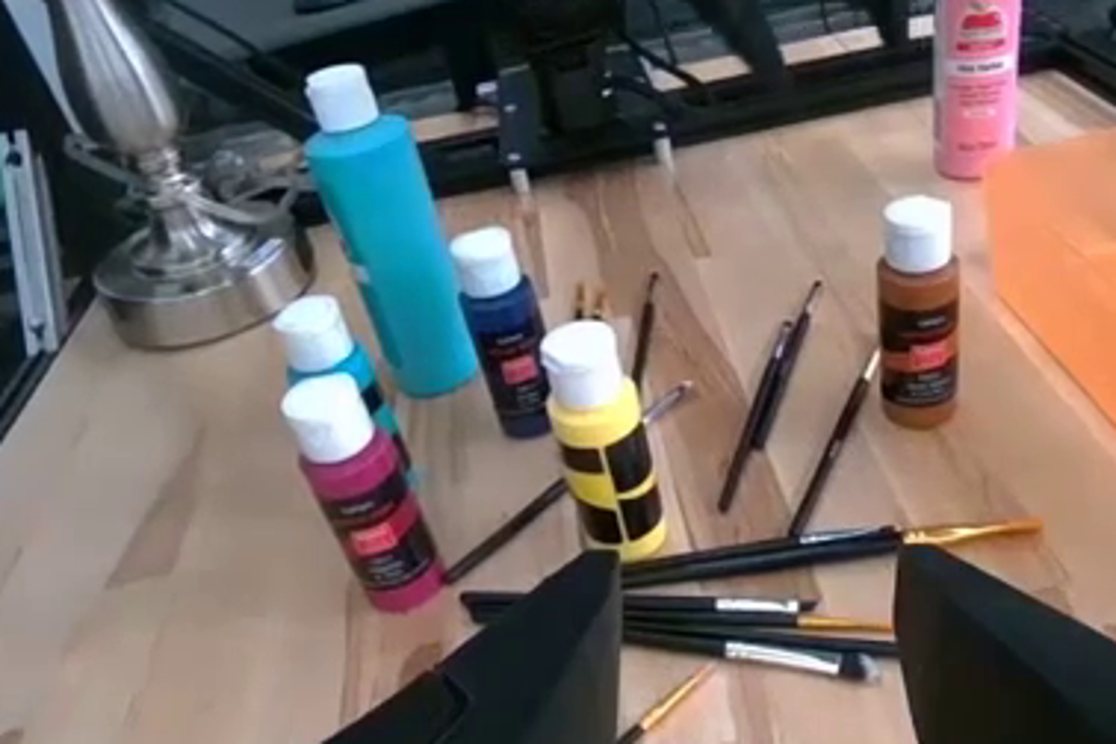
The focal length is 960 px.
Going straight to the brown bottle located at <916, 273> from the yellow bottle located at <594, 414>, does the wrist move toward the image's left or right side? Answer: right
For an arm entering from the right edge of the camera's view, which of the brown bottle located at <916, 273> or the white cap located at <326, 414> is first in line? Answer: the brown bottle
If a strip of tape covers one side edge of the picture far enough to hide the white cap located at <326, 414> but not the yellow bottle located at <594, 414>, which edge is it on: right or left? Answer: left
